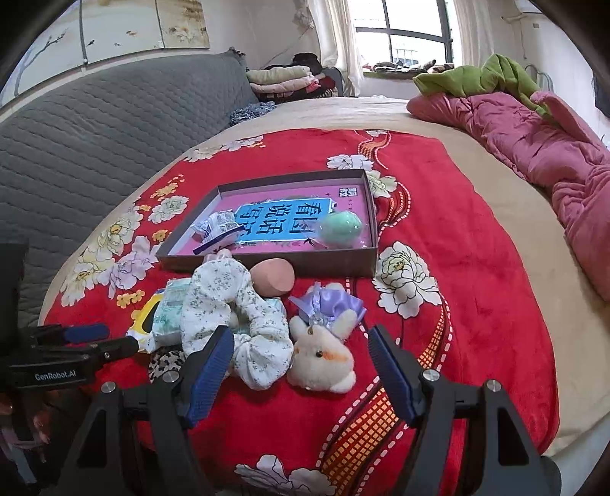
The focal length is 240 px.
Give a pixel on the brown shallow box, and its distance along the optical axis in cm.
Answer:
(330,263), 24.5 cm

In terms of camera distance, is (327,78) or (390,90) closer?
(327,78)

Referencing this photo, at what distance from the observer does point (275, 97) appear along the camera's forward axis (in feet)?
5.02

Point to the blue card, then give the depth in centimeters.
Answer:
(284, 221), 34.5 centimeters

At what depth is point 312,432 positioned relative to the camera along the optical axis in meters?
0.15

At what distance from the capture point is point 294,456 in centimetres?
13.9

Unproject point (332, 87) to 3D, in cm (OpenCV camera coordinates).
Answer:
(30.4, -183.6, 186.1)

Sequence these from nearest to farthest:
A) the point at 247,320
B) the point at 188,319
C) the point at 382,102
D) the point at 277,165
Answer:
the point at 188,319
the point at 247,320
the point at 277,165
the point at 382,102

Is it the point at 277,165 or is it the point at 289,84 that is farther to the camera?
the point at 289,84

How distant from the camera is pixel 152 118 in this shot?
674 mm

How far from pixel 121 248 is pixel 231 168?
340mm

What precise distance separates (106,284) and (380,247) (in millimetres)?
449

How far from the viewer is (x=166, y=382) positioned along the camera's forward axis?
67mm

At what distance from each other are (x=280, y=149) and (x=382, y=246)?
1.483 feet

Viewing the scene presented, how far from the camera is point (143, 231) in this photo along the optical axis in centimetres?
40.4

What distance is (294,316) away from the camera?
219 mm

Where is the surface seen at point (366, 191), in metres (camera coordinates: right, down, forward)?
(0.103, -0.121, 0.354)

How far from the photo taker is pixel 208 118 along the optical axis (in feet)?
3.33

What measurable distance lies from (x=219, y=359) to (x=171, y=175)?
0.71 metres
